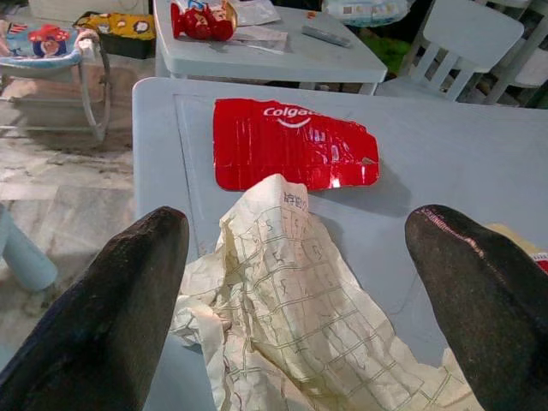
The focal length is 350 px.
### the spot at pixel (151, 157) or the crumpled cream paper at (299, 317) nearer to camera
crumpled cream paper at (299, 317)

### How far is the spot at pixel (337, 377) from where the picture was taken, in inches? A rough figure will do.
6

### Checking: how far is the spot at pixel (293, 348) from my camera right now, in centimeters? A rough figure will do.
15

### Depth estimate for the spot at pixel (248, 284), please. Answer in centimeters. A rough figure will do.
16

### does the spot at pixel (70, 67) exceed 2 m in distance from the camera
No

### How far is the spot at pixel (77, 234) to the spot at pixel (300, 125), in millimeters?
990

